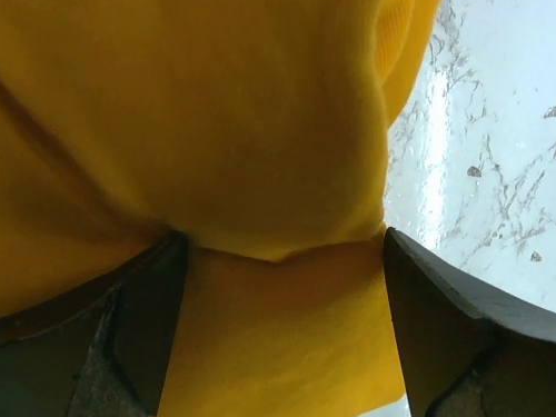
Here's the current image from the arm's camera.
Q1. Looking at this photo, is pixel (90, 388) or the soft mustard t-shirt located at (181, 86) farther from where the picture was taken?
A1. The soft mustard t-shirt located at (181, 86)

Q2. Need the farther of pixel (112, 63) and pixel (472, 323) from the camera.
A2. Pixel (112, 63)

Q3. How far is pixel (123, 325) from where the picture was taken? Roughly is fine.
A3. 10 cm

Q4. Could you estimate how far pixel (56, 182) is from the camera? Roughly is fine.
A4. 12 cm

